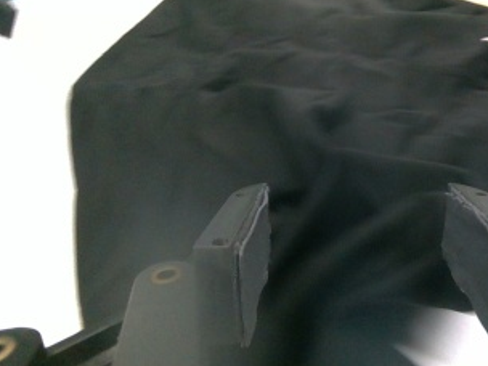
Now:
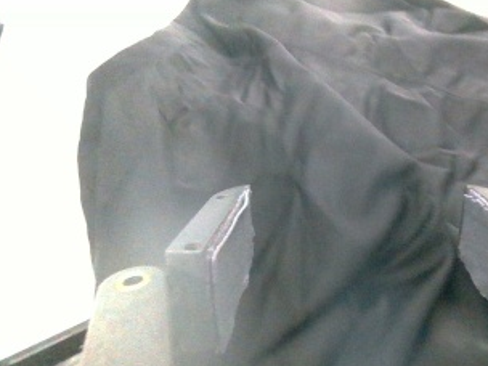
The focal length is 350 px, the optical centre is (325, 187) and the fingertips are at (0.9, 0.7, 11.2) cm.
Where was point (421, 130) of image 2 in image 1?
[386, 95]
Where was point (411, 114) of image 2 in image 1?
[377, 82]
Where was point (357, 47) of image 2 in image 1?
[328, 28]
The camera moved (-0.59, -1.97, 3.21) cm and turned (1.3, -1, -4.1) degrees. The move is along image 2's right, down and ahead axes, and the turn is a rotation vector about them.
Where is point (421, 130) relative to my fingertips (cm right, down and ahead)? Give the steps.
Match in image 1: (386, 95)
Lens distortion: small
Without the rotation = (386, 95) rotated by (-1.3, 1, 4.1) degrees = (398, 108)
Shift in x = 398 − 421 = -23 px
Pixels from centre = 398 − 325 = 73 px
Depth = (focal length × move right − pixels from centre × move ahead) ÷ shift = (350 × (-0.59) − 73 × 3.21) ÷ (-23) = (-206.5 − 234.33) ÷ (-23) = -440.83 ÷ (-23) = 19.2 cm
Right of the camera = (x − centre x) × depth ÷ focal length = (421 − 325) × 19.2 ÷ 350 = 5.3 cm
Down from the camera = (y − centre y) × depth ÷ focal length = (130 − 187) × 19.2 ÷ 350 = -3.1 cm
Offset = (right, down, depth) − fingertips = (5.3, -3.1, 19.2) − (0.9, 0.7, 11.2) = (4.4, -3.8, 8.0) cm
Would closing now pinch that exact spot? no
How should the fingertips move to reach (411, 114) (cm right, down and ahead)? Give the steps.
Match in image 1: (377, 82)
Lens distortion: small
Without the rotation = (377, 82) rotated by (-1.3, 1, 4.1) degrees = (390, 94)
Shift in x = 390 − 411 = -21 px
Pixels from centre = 390 − 325 = 65 px
Depth = (focal length × move right − pixels from centre × move ahead) ÷ shift = (350 × (-0.59) − 65 × 3.21) ÷ (-21) = (-206.5 − 208.65) ÷ (-21) = -415.15 ÷ (-21) = 19.8 cm
Right of the camera = (x − centre x) × depth ÷ focal length = (411 − 325) × 19.8 ÷ 350 = 4.9 cm
Down from the camera = (y − centre y) × depth ÷ focal length = (114 − 187) × 19.8 ÷ 350 = -4.1 cm
Offset = (right, down, depth) − fingertips = (4.9, -4.1, 19.8) − (0.9, 0.7, 11.2) = (4.0, -4.8, 8.6) cm
Would closing now pinch that exact spot? no
